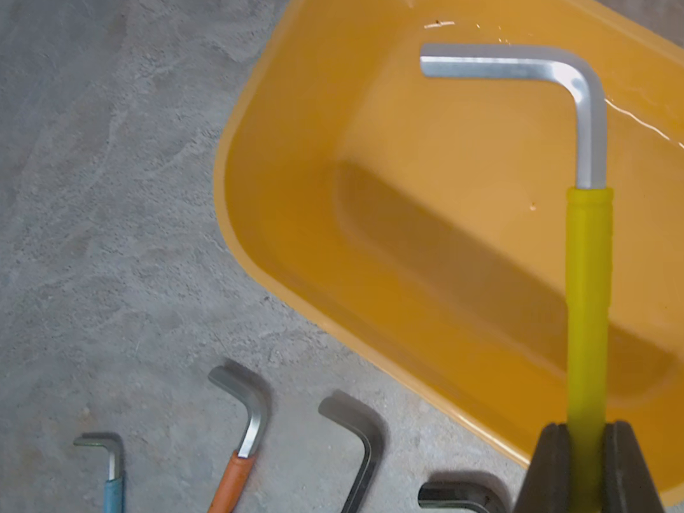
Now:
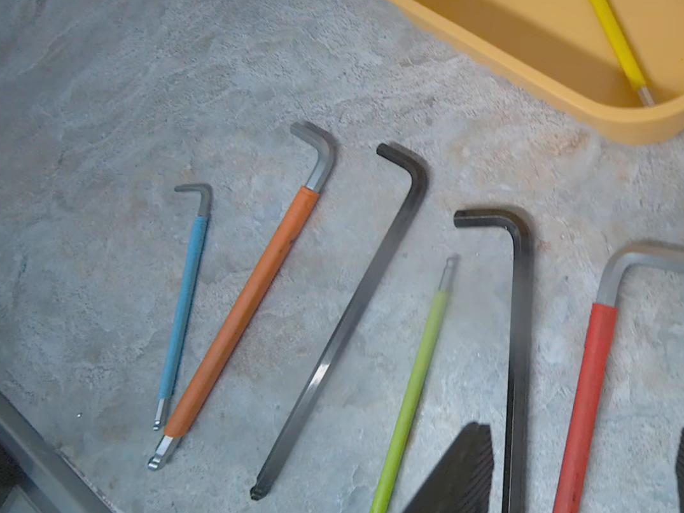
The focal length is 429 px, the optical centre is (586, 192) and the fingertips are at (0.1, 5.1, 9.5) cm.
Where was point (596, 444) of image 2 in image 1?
out of view
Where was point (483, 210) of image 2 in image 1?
[451, 488]
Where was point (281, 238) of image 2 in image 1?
[219, 511]
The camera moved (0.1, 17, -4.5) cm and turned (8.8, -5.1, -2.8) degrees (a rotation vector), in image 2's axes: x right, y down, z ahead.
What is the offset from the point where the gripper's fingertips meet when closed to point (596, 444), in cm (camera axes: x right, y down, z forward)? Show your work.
Same point in image 1: out of view, so can't triangulate
Depth: about 22.6 cm
Right of the camera: about 0.6 cm
Down from the camera: about 12.3 cm
Offset = (right, down, depth) - fingertips = (0.6, 12.3, 22.6) - (0.1, 5.1, 9.5) = (0.5, 7.2, 13.1) cm
Between the fingers? no
